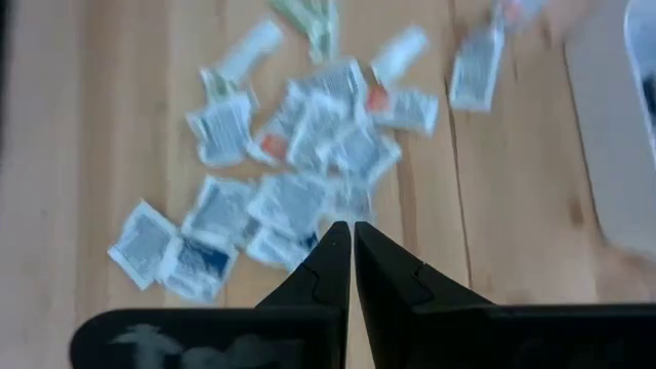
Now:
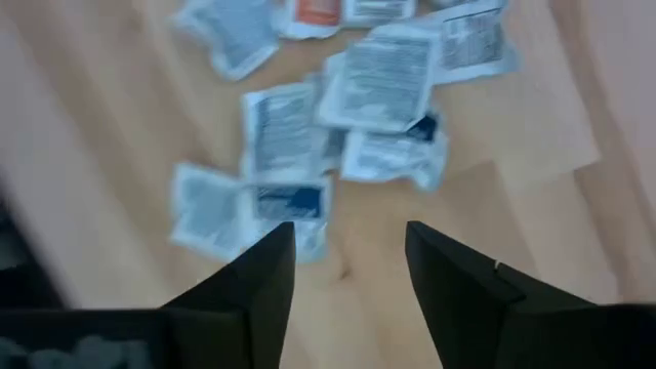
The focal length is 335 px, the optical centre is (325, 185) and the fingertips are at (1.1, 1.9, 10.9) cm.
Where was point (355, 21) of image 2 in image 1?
[292, 164]
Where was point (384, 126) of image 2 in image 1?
[285, 230]
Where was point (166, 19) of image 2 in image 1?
[182, 113]
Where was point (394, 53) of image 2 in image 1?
[304, 190]
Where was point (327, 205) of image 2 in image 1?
[229, 269]
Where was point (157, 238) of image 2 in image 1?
[95, 248]
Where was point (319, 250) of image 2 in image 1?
[212, 300]
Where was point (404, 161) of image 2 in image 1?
[290, 259]
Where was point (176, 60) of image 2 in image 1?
[175, 138]
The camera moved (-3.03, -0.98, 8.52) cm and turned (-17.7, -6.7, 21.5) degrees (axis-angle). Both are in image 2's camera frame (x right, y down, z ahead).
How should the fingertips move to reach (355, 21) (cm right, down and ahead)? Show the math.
In image 1: (292, 164)
Lens distortion: small
Without the rotation = (292, 164) rotated by (17.7, 6.7, -21.5) degrees = (304, 65)
Shift in x = 304 - 355 = -51 px
Pixels from centre = 304 - 325 = -21 px
Depth = (focal length * move right - pixels from centre * move ahead) / shift = (335 * (-3.03) - (-21) * 8.52) / (-51) = (-1015.05 - (-178.92)) / (-51) = -836.13 / (-51) = 16.4 cm
Right of the camera = (x - centre x) * depth / focal length = (355 - 325) * 16.4 / 335 = 1.5 cm
Down from the camera = (y - centre y) * depth / focal length = (21 - 185) * 16.4 / 335 = -8.0 cm
From the fingertips = (right, down, depth) - fingertips = (1.5, -8.0, 16.4) - (1.1, 1.9, 10.9) = (0.4, -9.9, 5.5) cm
Between the fingers? no
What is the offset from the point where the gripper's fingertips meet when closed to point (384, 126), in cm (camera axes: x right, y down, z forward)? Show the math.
In image 1: (285, 230)
Lens distortion: small
Without the rotation = (285, 230) rotated by (17.7, 6.7, -21.5) degrees = (324, 132)
Shift in x = 324 - 384 = -60 px
Pixels from centre = 324 - 325 = -1 px
Depth = (focal length * move right - pixels from centre * move ahead) / shift = (335 * (-3.03) - (-1) * 8.52) / (-60) = (-1015.05 - (-8.52)) / (-60) = -1006.53 / (-60) = 16.8 cm
Right of the camera = (x - centre x) * depth / focal length = (384 - 325) * 16.8 / 335 = 3.0 cm
Down from the camera = (y - centre y) * depth / focal length = (126 - 185) * 16.8 / 335 = -3.0 cm
From the fingertips = (right, down, depth) - fingertips = (3.0, -3.0, 16.8) - (1.1, 1.9, 10.9) = (1.9, -4.9, 5.9) cm
Between the fingers? no
